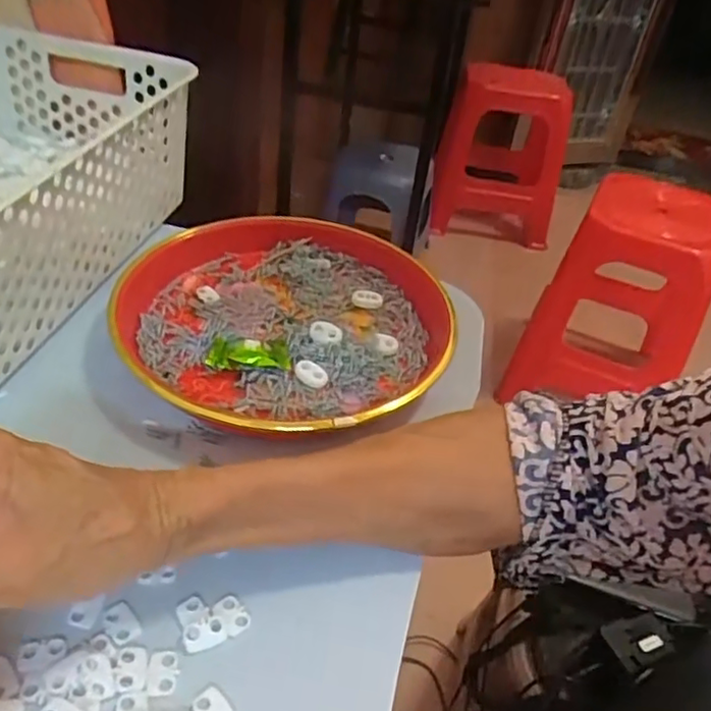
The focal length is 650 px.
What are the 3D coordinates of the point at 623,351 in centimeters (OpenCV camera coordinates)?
(76.5, -1.0, 184.4)

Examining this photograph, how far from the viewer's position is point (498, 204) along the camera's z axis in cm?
244.4

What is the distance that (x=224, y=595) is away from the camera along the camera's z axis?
29.8cm

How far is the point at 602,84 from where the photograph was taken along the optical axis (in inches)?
95.04

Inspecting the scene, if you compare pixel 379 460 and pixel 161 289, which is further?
pixel 161 289

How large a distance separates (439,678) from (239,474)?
89.8 centimetres

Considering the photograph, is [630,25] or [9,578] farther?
[630,25]

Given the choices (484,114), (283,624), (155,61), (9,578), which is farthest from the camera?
(484,114)

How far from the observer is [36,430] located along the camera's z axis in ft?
1.190

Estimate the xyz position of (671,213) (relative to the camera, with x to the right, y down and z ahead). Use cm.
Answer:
(67.8, -30.4, 138.6)

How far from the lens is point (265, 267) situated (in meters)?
0.499

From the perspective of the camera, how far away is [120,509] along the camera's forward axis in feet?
0.809

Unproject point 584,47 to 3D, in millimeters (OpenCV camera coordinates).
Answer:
(780, -1051, 2206)

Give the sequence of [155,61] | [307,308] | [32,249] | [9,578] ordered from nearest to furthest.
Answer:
[9,578] < [32,249] < [307,308] < [155,61]

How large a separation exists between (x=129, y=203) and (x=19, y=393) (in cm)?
17.0

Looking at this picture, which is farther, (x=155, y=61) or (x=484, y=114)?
(x=484, y=114)

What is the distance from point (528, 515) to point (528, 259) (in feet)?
7.158

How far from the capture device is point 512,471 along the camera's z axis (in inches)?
12.37

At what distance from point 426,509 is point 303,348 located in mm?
157

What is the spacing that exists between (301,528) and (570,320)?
1576 mm

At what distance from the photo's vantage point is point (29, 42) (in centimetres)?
54.0

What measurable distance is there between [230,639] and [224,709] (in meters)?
0.029

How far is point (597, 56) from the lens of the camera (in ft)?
7.457
